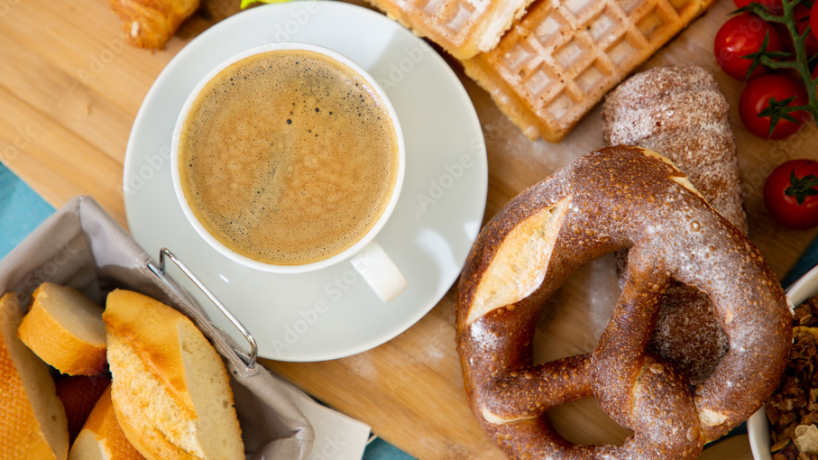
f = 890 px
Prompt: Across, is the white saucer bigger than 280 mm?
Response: nope

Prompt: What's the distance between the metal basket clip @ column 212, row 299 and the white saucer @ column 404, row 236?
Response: 90 mm

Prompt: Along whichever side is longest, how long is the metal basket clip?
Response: 61 mm

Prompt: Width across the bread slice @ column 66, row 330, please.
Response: 42 mm

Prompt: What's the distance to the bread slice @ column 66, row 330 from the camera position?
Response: 345 mm

